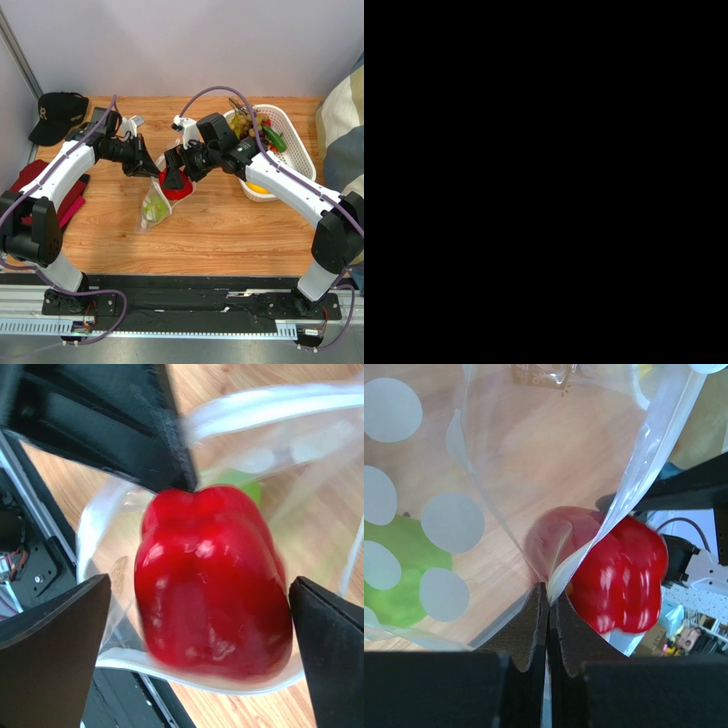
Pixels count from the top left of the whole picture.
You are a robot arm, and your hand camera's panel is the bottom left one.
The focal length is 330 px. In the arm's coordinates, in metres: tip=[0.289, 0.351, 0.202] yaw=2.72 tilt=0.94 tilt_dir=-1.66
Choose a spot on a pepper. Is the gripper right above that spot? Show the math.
Pepper: pixel (209, 584)
Going straight down, the gripper lands at: (197, 582)
Offset right in the picture: about 0.016 m
Offset up in the picture: about 0.003 m
Picture right, in the arm's axes = (cos(yaw), sin(yaw)) = (cos(2.72), sin(2.72)) = (-0.912, 0.409)
Picture up, in the arm's axes = (-sin(yaw), cos(yaw)) = (-0.409, -0.912)
Move = offset right * picture right + offset up * picture up = 0.016 * (-0.912, 0.409) + 0.003 * (-0.409, -0.912) = (-0.016, 0.004) m
New position = tip + move = (0.289, 0.351) + (-0.016, 0.004) = (0.273, 0.355) m
Length of the move = sqrt((-0.016)^2 + 0.004^2) = 0.016 m
Lined up (within 0.02 m)? 0.016 < 0.02, so yes
